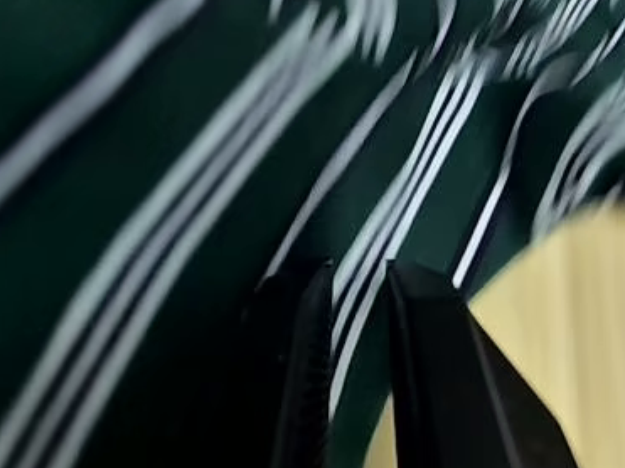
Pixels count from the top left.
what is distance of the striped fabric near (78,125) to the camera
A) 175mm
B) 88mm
B
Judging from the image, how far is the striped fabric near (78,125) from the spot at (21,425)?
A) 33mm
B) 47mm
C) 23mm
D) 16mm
B
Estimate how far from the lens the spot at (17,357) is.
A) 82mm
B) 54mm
A
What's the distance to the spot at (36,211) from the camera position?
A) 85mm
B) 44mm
A
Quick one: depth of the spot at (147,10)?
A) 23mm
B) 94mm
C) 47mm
B
